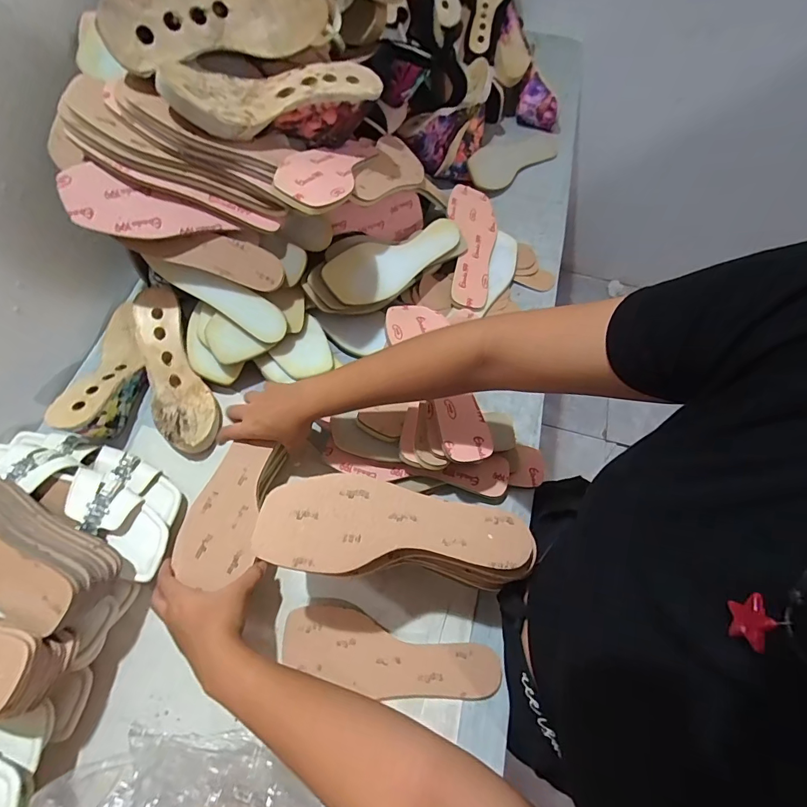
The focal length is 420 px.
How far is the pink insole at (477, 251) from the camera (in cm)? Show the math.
Edge pixels: (471, 187), (476, 312)
Actual size ≈ 21.0 cm
Size in pixels = sqrt((476 - 471)^2 + (312 - 187)^2) = 125 px
Depth = focal length * actual size / size in pixels = 420 * 21.0 / 125 = 70.6 cm
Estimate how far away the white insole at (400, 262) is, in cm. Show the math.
Edge pixels: (324, 282), (461, 239)
Actual size ≈ 21.8 cm
Size in pixels = sqrt((461 - 324)^2 + (282 - 239)^2) = 144 px
Depth = focal length * actual size / size in pixels = 420 * 21.8 / 144 = 63.6 cm
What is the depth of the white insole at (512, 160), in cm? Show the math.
Edge pixels: (475, 187), (557, 135)
Actual size ≈ 19.1 cm
Size in pixels = sqrt((557 - 475)^2 + (187 - 135)^2) = 97 px
Depth = focal length * actual size / size in pixels = 420 * 19.1 / 97 = 82.7 cm
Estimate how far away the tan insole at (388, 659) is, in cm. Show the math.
Edge pixels: (284, 625), (498, 690)
Actual size ≈ 24.9 cm
Size in pixels = sqrt((498 - 284)^2 + (690 - 625)^2) = 224 px
Depth = focal length * actual size / size in pixels = 420 * 24.9 / 224 = 46.7 cm
